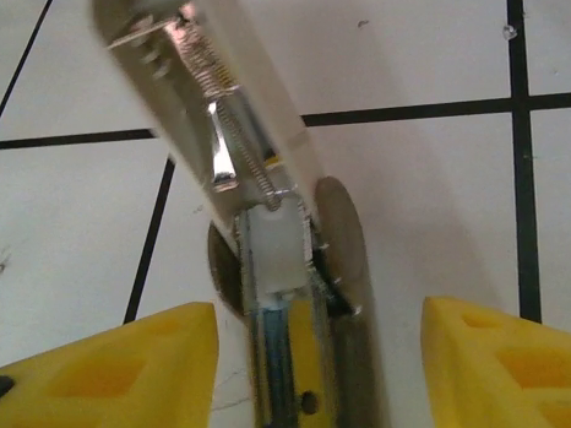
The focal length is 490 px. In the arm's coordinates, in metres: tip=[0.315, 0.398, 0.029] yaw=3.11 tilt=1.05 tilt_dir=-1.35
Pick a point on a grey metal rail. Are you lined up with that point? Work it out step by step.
Grey metal rail: pixel (273, 334)
Going straight down, the gripper lands at: (317, 327)
Error right in the image ~ -0.008 m
Error up in the image ~ -0.001 m
Image right, in the arm's axes = (cos(yaw), sin(yaw)) = (cos(3.11), sin(3.11)) = (-1.000, 0.032)
Image up, in the arm's axes = (-sin(yaw), cos(yaw)) = (-0.032, -1.000)
Move = error right * image right + error up * image up = -0.008 * (-1.000, 0.032) + (-0.001) * (-0.032, -1.000) = (0.008, 0.001) m
Goal = tip + move = (0.315, 0.398) + (0.008, 0.001) = (0.323, 0.399) m
Length of the move = sqrt(0.008**2 + 0.001**2) = 0.008 m
Lined up (within 0.02 m)? 0.008 < 0.02, so yes
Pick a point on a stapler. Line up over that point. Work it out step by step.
Stapler: pixel (228, 82)
Going straight down, the gripper lands at: (317, 327)
Error right in the image ~ 0.000 m
Error up in the image ~ 0.035 m
Image right, in the arm's axes = (cos(yaw), sin(yaw)) = (cos(3.11), sin(3.11)) = (-1.000, 0.032)
Image up, in the arm's axes = (-sin(yaw), cos(yaw)) = (-0.032, -1.000)
Move = error right * image right + error up * image up = 0.000 * (-1.000, 0.032) + 0.035 * (-0.032, -1.000) = (-0.001, -0.035) m
Goal = tip + move = (0.315, 0.398) + (-0.001, -0.035) = (0.314, 0.363) m
Length of the move = sqrt((-0.001)**2 + (-0.035)**2) = 0.035 m
Lined up to begin with (within 0.02 m)? 0.035 >= 0.02, so no
